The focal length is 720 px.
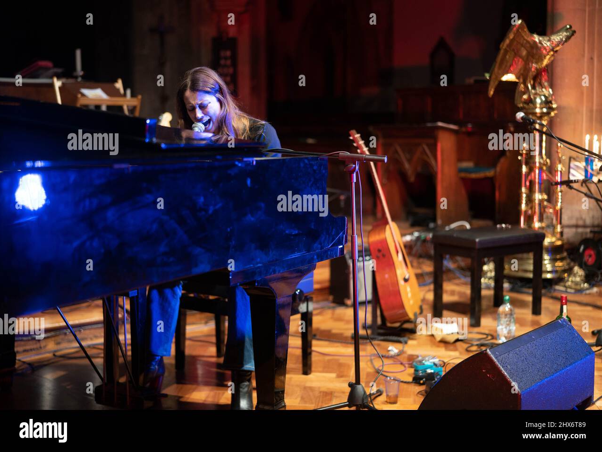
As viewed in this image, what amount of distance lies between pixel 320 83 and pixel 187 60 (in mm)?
4413

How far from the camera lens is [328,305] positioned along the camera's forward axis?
5.05m

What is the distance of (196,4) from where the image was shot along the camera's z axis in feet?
28.2

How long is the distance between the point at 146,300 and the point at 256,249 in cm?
115

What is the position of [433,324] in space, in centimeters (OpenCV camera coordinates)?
(81, 60, 438)

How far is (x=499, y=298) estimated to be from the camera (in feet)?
16.4

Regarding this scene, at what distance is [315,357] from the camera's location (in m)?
4.00

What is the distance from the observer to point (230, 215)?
7.68 feet

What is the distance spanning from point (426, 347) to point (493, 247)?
0.81 m

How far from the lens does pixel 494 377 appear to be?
7.70 feet

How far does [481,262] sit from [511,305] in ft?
2.19

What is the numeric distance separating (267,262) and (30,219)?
0.92 m

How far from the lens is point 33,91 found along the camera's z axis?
6189mm

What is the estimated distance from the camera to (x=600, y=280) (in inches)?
219

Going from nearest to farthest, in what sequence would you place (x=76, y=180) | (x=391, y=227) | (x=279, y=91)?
(x=76, y=180)
(x=391, y=227)
(x=279, y=91)

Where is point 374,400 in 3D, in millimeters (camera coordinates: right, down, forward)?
(339, 807, 3331)

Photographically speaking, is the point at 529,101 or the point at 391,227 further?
the point at 529,101

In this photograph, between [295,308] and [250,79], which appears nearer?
[295,308]

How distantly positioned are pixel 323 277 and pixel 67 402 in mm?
2488

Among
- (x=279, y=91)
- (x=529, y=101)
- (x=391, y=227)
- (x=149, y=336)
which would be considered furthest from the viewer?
(x=279, y=91)

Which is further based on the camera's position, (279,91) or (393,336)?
(279,91)

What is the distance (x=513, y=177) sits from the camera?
23.2 feet

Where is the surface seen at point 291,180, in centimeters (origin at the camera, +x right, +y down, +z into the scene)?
(-3, -16, 258)
